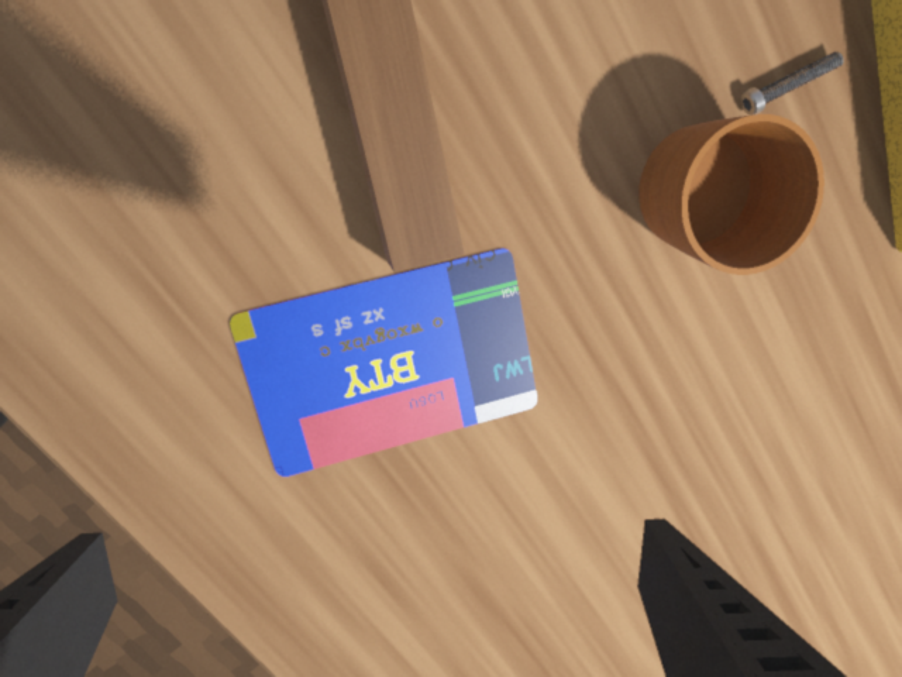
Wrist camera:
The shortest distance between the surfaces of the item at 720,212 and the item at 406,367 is 0.043 m.
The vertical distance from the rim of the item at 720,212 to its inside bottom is 0.028 m.
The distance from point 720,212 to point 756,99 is 0.034 m.
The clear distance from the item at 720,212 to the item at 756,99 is 0.006 m.
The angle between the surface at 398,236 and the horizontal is 0°.
